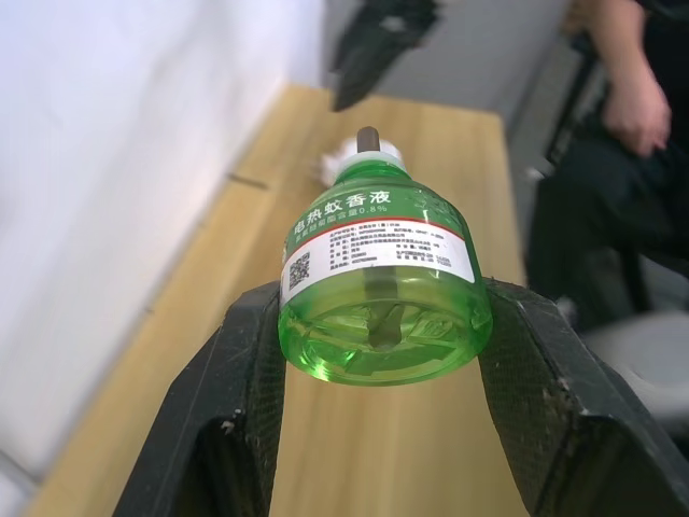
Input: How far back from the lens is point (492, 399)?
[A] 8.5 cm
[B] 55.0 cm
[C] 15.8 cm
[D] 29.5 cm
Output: [A]
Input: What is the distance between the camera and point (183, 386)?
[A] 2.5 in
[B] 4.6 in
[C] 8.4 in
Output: [A]
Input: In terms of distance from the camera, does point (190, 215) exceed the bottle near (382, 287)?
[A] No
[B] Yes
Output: [B]
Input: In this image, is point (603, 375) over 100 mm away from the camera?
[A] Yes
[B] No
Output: [B]
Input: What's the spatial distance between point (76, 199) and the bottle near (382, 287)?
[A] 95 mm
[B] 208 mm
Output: [B]
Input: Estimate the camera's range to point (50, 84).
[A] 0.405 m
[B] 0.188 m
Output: [B]
